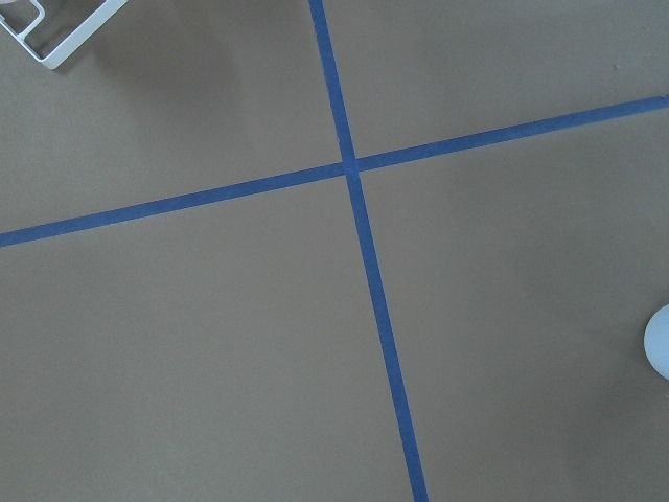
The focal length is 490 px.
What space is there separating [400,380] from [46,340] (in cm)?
26.2

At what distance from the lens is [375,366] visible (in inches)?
13.84

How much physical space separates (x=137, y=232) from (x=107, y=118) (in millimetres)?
89

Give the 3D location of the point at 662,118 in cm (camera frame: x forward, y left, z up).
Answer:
(35.3, -23.9, 9.9)

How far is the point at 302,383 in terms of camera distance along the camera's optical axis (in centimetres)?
35.2

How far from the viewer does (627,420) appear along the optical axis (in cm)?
34.6

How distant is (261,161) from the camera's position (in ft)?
1.179

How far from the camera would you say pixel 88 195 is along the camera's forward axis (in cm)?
36.1

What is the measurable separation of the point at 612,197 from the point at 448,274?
0.429ft

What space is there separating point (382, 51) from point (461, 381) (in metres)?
0.248

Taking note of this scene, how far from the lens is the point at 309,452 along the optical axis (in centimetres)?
35.0

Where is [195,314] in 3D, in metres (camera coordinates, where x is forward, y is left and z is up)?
(0.356, 0.102, -0.044)

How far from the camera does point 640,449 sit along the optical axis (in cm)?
34.5

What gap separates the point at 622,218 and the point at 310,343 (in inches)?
9.57

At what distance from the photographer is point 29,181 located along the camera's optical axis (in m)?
0.363

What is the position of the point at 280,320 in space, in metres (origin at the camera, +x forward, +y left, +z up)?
(0.354, 0.040, -0.049)

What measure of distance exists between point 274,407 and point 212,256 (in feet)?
0.388

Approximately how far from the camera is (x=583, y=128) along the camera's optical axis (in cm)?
35.5
